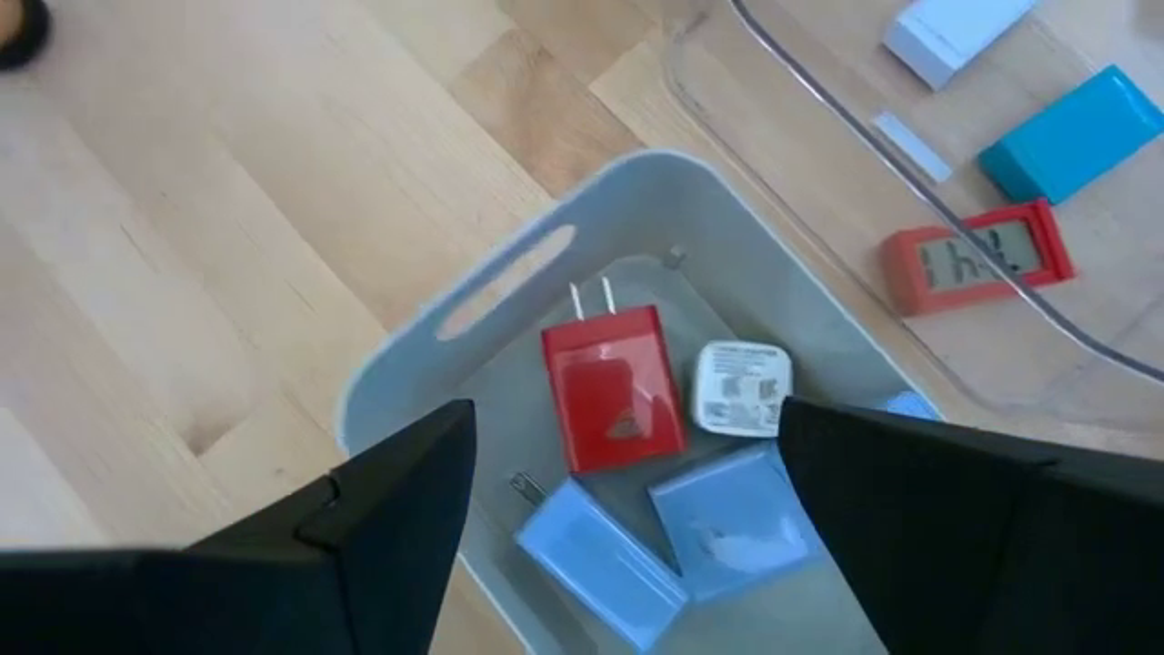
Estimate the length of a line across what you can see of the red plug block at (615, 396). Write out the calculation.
Physical span ≈ 5.4 cm
Endpoints: (598, 319), (630, 463)
Span in pixels = sqrt((630 - 598)^2 + (463 - 319)^2) = 148 px
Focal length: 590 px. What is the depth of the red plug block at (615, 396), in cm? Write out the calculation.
Depth = focal length * physical span / span in pixels = 590 * 5.4 / 148 = 21.5 cm
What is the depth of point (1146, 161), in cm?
25.7
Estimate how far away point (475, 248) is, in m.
0.260
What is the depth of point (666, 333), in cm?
24.8
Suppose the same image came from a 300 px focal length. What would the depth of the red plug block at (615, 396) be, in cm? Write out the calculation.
Depth = focal length * physical span / span in pixels = 300 * 5.4 / 148 = 10.9 cm
